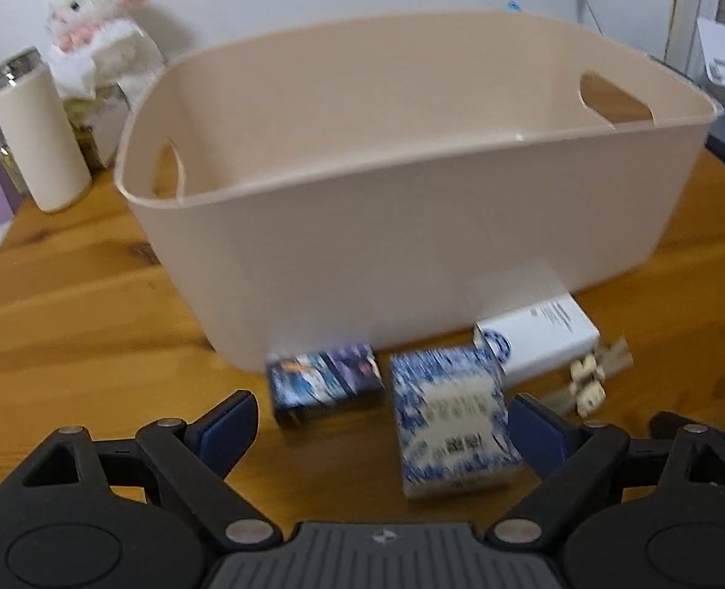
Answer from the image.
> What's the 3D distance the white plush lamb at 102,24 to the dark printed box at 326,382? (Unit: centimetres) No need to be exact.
about 50 centimetres
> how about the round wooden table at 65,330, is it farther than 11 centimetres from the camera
yes
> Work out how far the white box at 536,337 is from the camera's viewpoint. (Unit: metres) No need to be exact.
about 0.21 metres
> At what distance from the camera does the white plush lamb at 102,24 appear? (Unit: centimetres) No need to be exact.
about 40 centimetres
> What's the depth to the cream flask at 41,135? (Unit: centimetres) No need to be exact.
about 31 centimetres
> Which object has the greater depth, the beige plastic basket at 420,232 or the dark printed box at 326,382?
the dark printed box
